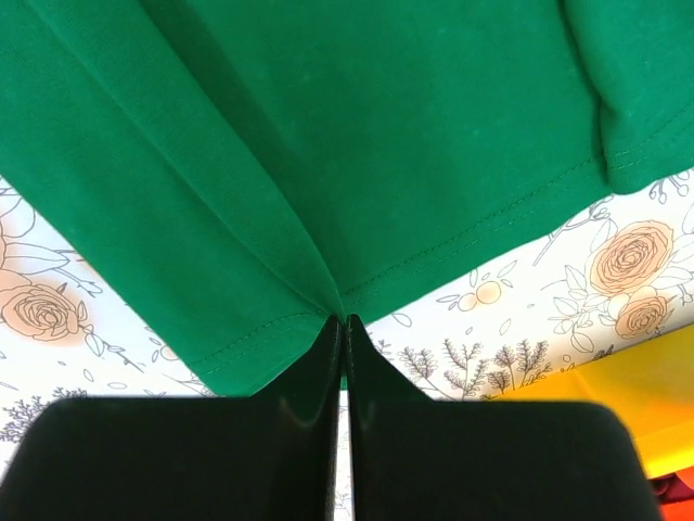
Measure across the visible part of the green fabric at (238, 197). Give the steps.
Real size ≈ 20.0 cm
Edges: (26, 197), (601, 197)
Apparent size = 601 - 26 = 575 px
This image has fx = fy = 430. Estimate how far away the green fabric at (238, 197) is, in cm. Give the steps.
Distance from the camera = focal length · real size / apparent size = 430 · 20.0 / 575 = 15.0 cm
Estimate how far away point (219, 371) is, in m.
0.172
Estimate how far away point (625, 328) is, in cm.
21.0
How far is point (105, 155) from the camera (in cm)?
12.7
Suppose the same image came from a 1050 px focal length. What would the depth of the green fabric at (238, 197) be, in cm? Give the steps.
Distance from the camera = focal length · real size / apparent size = 1050 · 20.0 / 575 = 36.5 cm
